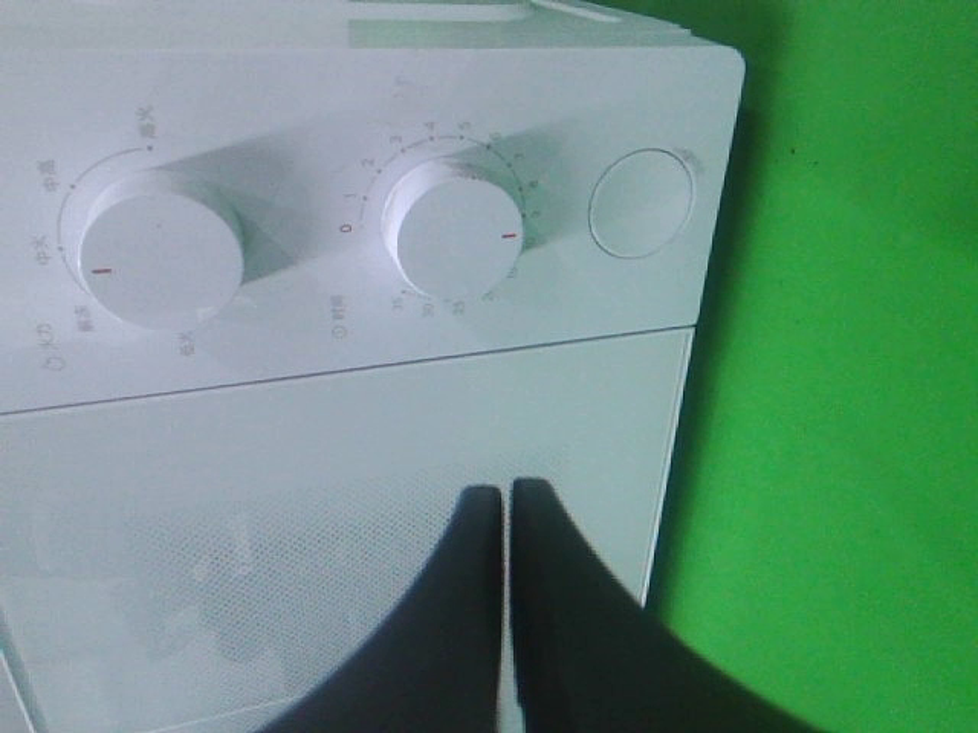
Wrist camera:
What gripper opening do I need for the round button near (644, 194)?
It measures about 3.4 centimetres.

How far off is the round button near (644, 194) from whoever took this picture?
Looks like 22.9 centimetres.

